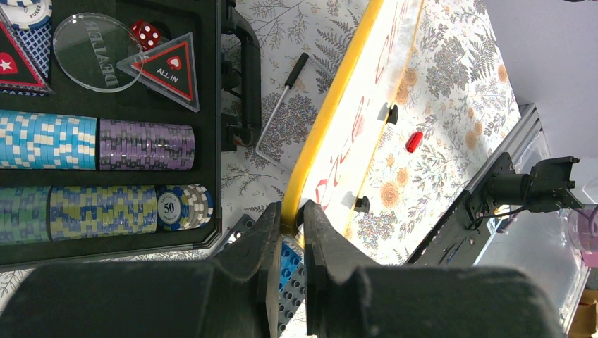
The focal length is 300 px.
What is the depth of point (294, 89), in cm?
38.8
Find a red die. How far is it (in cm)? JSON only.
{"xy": [146, 32], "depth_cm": 24.8}
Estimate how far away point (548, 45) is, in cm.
68.0
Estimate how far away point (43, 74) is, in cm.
21.3
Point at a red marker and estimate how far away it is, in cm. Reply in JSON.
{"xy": [416, 139], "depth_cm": 50.3}
